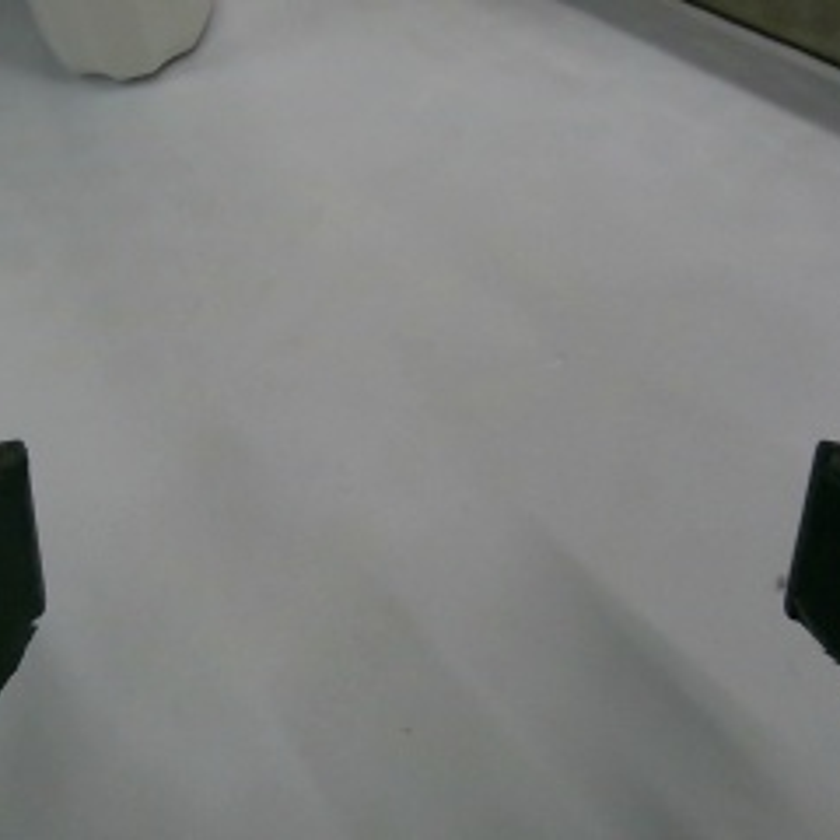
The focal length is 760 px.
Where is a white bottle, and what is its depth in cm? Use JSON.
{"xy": [117, 40], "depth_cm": 21.3}
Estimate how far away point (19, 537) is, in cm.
8.0
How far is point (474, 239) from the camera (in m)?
0.176
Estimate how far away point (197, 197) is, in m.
0.194
